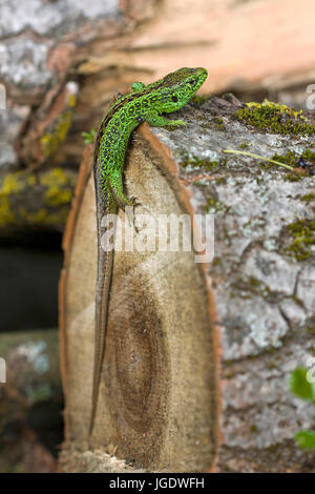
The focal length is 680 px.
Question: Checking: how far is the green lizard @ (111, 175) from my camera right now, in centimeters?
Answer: 29.2 cm

